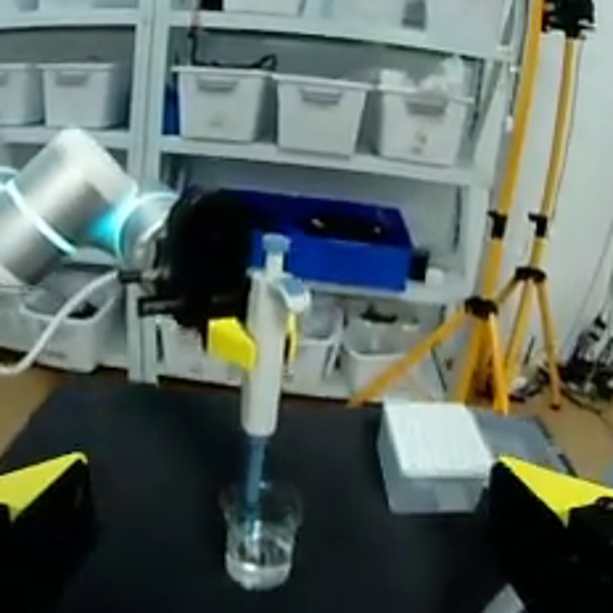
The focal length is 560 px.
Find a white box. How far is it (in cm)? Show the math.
Location: (321, 112)
Endpoints: (277, 110), (361, 119)
Span in pixels = √((361 − 277)² + (119 − 110)²) = 84 px
Actual span ≈ 25.5 cm
Depth = focal length × actual span ÷ span in pixels = 560 × 25.5 ÷ 84 = 170.0 cm
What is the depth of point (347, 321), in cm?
209.7
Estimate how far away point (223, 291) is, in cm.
44.3
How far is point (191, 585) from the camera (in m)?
0.431
